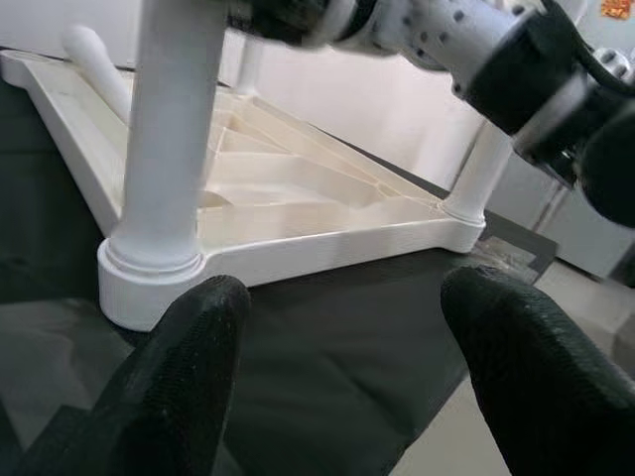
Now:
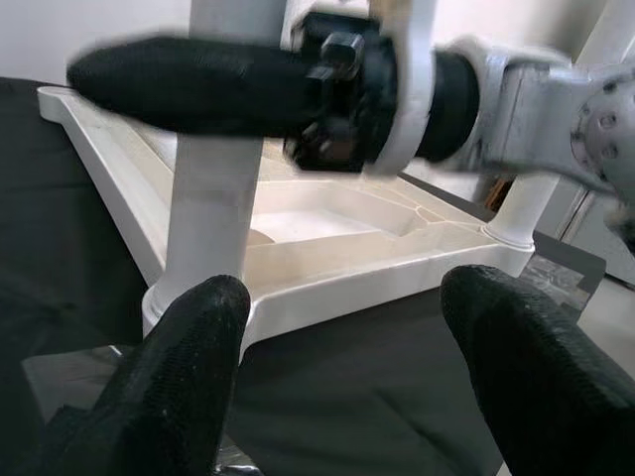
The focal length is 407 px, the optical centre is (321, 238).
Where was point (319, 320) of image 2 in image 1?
[273, 281]
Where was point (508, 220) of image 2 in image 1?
[462, 197]
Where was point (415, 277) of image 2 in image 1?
[369, 245]
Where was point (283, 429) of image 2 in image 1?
hidden
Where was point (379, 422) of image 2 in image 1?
[323, 372]
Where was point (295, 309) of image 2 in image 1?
[248, 268]
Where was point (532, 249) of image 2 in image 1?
[483, 225]
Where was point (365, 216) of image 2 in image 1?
[327, 189]
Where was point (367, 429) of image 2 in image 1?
[311, 377]
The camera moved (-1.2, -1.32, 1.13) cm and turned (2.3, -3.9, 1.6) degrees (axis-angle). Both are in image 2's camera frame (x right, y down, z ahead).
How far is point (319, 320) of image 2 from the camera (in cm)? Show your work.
In image 1: (273, 281)
Lens distortion: small
Without the rotation = (273, 281) rotated by (-2.3, 3.9, -1.6) degrees = (302, 298)
Shift in y = 298 − 320 = -22 px
Pixels from centre = 298 − 238 = 60 px
Depth = (focal length × move down − pixels from centre × move ahead) ÷ shift = (407 × (-1.32) − 60 × 1.13) ÷ (-22) = (-537.24 − 67.8) ÷ (-22) = -605.04 ÷ (-22) = 27.5 cm
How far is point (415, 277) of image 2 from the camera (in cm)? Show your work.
In image 1: (369, 245)
Lens distortion: small
Without the rotation = (369, 245) rotated by (-2.3, 3.9, -1.6) degrees = (398, 260)
Shift in x = 398 − 415 = -17 px
Pixels from centre = 398 − 321 = 77 px
Depth = (focal length × move right − pixels from centre × move ahead) ÷ shift = (407 × (-1.2) − 77 × 1.13) ÷ (-17) = (-488.4 − 87.01) ÷ (-17) = -575.41 ÷ (-17) = 33.8 cm
